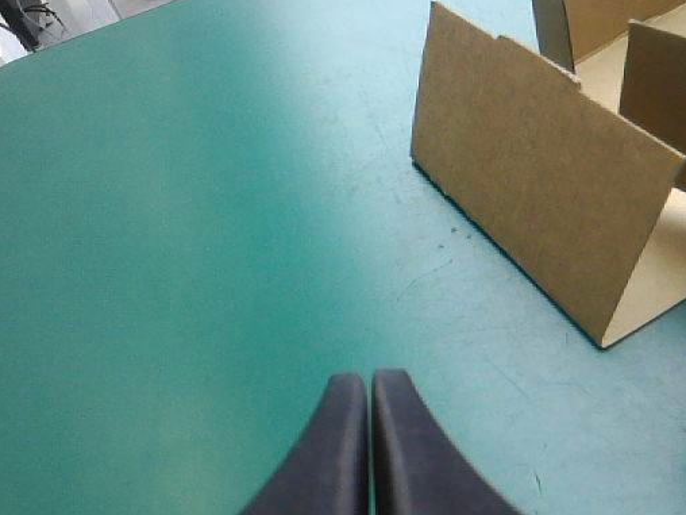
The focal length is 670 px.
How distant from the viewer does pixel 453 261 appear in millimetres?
367

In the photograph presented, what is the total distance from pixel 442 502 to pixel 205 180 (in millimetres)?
424

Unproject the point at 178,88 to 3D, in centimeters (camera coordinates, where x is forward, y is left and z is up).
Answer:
(57.6, 14.0, 14.5)

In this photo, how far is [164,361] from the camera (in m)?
0.377

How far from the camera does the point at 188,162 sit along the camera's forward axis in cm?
49.9

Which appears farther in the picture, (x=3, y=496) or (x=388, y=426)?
(x=3, y=496)

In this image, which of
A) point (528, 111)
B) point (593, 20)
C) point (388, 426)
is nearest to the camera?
point (388, 426)

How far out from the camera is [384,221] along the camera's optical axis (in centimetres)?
40.2

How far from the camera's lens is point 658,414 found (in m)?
0.283

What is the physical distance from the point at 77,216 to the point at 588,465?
38.0 centimetres

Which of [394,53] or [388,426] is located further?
[394,53]

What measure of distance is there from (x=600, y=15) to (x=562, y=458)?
0.986ft

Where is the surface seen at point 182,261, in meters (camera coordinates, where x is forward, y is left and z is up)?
(0.428, 0.102, -0.003)

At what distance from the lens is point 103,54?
657 millimetres

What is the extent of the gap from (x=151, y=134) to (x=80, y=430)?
26.0 centimetres

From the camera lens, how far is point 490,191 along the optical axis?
35.7cm

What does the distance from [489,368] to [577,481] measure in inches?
2.53

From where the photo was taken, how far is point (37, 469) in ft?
1.155

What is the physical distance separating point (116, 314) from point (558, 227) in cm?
26.3

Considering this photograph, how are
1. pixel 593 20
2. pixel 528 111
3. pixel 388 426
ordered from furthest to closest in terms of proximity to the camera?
pixel 593 20 → pixel 528 111 → pixel 388 426

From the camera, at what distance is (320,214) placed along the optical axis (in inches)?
16.58

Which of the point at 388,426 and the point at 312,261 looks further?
the point at 312,261

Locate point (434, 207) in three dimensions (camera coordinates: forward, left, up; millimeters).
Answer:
(399, -55, 30)
